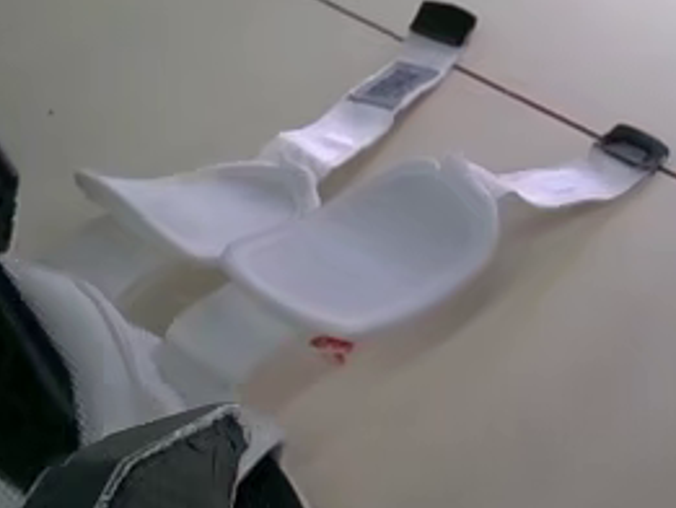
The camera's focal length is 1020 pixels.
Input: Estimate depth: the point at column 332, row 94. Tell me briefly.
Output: Estimated at 392 millimetres.
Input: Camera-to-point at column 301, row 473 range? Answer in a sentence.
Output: It's roughly 263 millimetres from the lens.
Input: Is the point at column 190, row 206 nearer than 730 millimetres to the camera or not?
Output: yes
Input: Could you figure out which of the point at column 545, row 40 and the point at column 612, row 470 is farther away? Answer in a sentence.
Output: It's the point at column 545, row 40.
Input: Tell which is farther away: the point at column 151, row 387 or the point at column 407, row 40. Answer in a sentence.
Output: The point at column 407, row 40 is the farther one.
